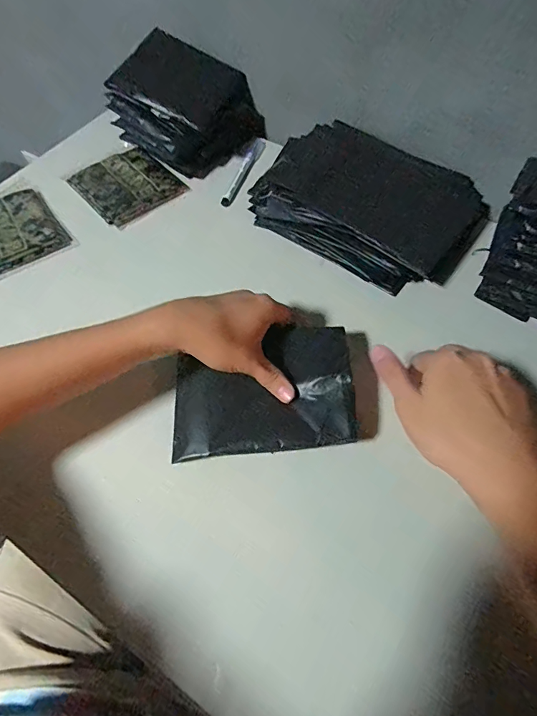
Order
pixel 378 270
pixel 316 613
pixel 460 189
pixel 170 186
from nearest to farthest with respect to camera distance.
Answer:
1. pixel 316 613
2. pixel 378 270
3. pixel 460 189
4. pixel 170 186

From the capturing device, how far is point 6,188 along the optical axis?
22.26 inches

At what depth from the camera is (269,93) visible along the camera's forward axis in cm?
59.4

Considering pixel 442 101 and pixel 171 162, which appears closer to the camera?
pixel 442 101

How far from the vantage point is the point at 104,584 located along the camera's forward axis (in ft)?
1.062

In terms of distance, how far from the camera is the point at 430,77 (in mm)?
488

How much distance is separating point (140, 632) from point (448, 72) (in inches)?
25.54

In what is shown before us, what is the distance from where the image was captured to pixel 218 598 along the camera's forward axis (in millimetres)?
333

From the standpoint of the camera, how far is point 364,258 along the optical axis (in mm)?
465

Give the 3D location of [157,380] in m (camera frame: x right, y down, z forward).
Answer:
(-0.124, 0.025, 0.451)

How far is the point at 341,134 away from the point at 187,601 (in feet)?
1.881

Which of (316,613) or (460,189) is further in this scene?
(460,189)

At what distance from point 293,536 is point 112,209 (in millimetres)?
452

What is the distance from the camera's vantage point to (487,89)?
1.530 ft

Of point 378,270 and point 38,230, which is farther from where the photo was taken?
point 38,230

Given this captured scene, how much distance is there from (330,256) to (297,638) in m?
0.388

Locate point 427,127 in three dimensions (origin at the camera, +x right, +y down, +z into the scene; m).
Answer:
(0.204, -0.295, 0.518)

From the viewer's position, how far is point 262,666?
305 mm

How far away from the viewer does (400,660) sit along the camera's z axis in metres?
0.299

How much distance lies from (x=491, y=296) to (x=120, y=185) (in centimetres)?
49.7

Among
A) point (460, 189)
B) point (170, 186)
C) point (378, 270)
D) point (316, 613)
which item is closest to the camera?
point (316, 613)

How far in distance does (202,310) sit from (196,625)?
251 mm

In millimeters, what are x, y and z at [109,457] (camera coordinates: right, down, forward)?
(-144, 90, 365)
